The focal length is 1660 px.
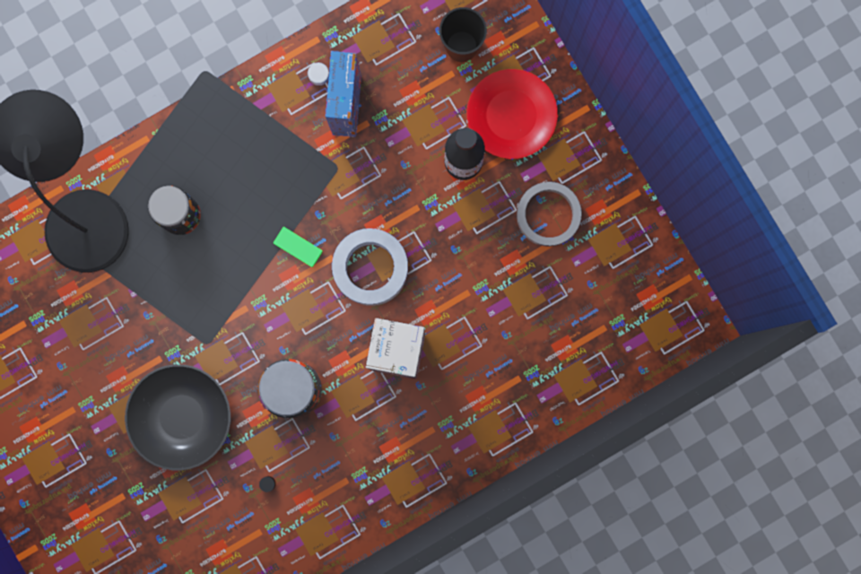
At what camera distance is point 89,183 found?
260.6 centimetres

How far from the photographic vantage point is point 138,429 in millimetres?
2555

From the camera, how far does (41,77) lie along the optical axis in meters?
3.33

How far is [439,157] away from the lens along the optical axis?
2607 millimetres

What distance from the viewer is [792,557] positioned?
3.26 metres

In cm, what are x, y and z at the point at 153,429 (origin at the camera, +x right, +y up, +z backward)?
(-43.0, -22.1, -257.2)

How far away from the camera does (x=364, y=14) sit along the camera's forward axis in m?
2.62

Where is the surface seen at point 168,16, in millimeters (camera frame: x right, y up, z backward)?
(-529, 546, -3342)

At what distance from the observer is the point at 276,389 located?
8.046ft

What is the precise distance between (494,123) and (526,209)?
145 millimetres

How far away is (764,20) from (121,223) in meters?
1.45

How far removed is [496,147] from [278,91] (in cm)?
35.5

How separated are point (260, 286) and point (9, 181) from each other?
951mm

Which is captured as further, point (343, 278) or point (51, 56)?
point (51, 56)

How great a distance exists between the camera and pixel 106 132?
3.33m

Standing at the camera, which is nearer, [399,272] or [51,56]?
[399,272]

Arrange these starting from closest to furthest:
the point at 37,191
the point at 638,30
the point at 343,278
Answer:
the point at 638,30 → the point at 37,191 → the point at 343,278
